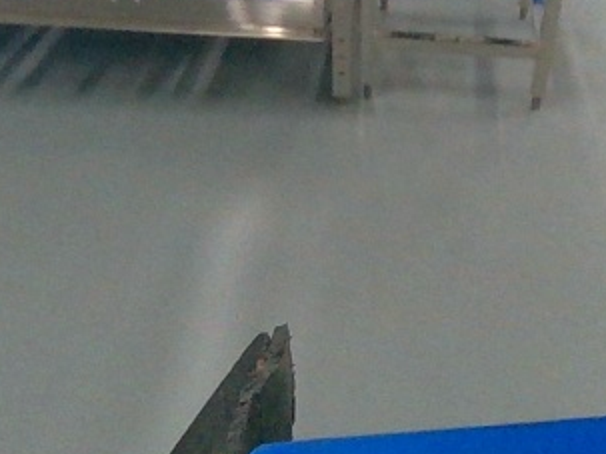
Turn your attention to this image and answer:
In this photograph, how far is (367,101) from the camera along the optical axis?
7.236 feet

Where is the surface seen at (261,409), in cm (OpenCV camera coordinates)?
(-0.4, 1.7, 7.6)

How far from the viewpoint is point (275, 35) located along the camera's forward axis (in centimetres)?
193.4

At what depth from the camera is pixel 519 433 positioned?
0.068 metres

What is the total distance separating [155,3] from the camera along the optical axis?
75.91 inches

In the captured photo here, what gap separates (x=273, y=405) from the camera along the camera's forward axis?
0.077 meters

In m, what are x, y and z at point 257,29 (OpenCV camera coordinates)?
(-0.108, -0.472, 1.928)

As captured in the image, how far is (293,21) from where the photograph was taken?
1.905m

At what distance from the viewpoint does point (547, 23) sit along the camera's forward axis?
6.486ft

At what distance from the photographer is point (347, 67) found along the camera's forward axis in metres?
2.120

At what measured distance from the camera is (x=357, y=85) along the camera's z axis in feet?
7.380
